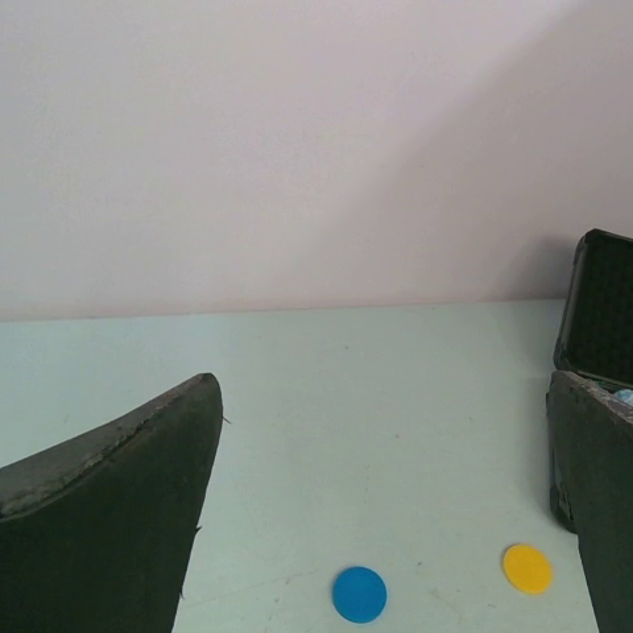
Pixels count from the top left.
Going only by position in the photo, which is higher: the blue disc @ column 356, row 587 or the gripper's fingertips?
the gripper's fingertips
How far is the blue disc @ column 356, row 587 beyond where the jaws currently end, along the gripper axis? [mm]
59
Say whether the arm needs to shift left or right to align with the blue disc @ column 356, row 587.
left
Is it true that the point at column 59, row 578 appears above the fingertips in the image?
no
